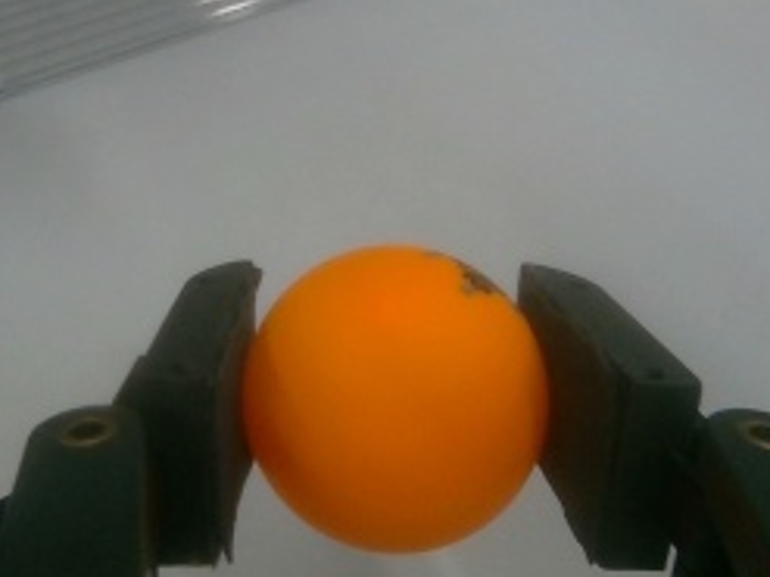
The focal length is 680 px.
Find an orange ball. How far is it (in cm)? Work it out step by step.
Pixel: (394, 391)
Edges: (395, 247), (395, 550)
Span in the image = 550 - 247 = 303 px
True span: about 3.6 cm
Distance from the camera = focal length * true span / span in the image = 680 * 3.6 / 303 = 8.1 cm
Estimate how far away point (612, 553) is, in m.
0.07
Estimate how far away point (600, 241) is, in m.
0.20
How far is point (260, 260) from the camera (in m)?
0.20
